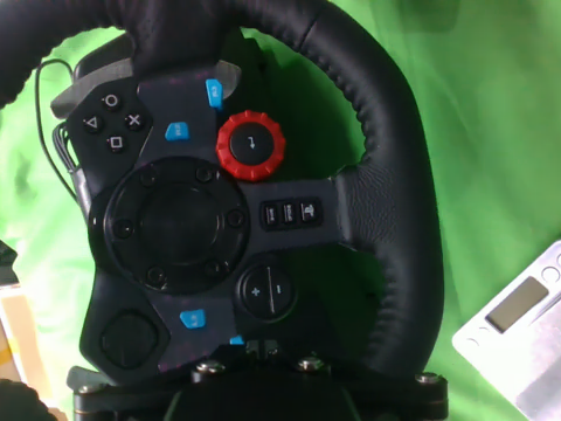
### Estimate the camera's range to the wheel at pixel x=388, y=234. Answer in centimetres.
26.1 cm.

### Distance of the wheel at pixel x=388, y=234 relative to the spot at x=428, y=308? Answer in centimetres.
4.0 cm.

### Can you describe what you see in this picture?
I see a black gaming steering wheel with coloured buttons and a red dial, lying on a green surface with part of a silver device with a small display at the right.

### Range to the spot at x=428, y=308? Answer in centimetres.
25.8 cm.

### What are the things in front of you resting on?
A bright green surface

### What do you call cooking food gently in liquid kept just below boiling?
Simmering

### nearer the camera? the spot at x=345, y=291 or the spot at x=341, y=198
The spot at x=341, y=198.

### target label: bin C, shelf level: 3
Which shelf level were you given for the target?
The target is on shelf level 3.

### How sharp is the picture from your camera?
It's a little soft and grainy, though the main shapes are still clear.

